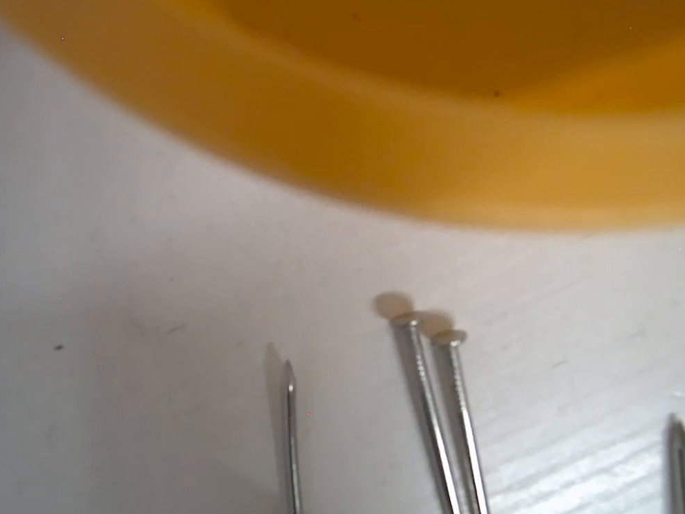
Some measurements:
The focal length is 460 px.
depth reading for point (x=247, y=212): 0.078 metres
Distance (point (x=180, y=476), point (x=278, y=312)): 0.032 metres
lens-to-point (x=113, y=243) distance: 0.077 metres
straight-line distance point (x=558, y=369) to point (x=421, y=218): 0.034 metres
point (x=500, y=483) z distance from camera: 0.081 metres
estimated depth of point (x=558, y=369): 0.081 metres
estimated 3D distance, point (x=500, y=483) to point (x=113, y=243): 0.078 metres
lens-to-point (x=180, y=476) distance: 0.077 metres
